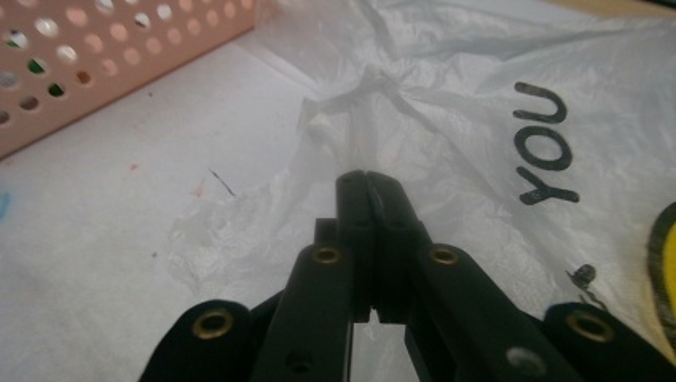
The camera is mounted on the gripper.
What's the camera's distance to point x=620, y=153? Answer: 172 mm or so.
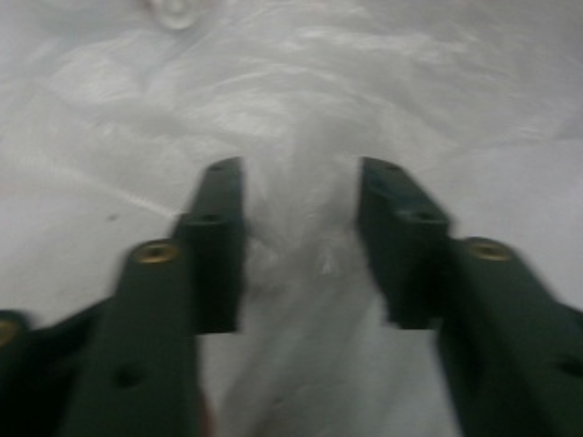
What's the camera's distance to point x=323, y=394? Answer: 89 mm or so.
